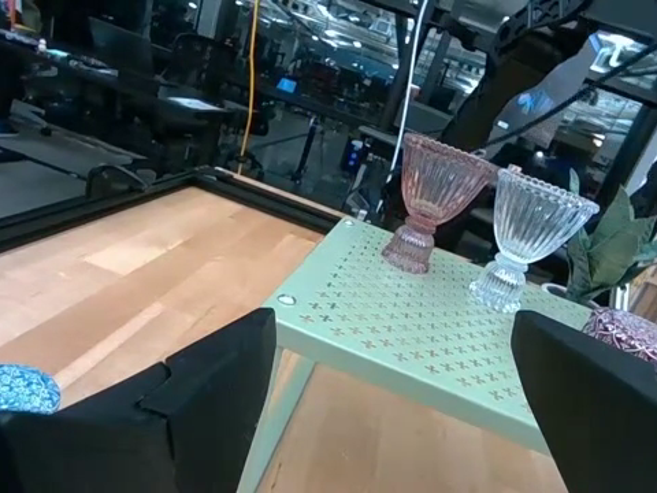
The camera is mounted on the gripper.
Depth to the spot at pixel (48, 138), please.
3.41 m
How far does the spot at pixel (170, 117) lie from the point of view of this shot?
2.19 m
Of the spot at pixel (314, 121) and the spot at pixel (404, 401), is the latter farther from the camera? True or false?
False
How long would a straight line from the spot at pixel (40, 97) to the spot at pixel (404, 401) be?
4.00 m
Looking from the camera, how much further away is the spot at pixel (40, 97) than the spot at pixel (308, 93)?
0.48 m
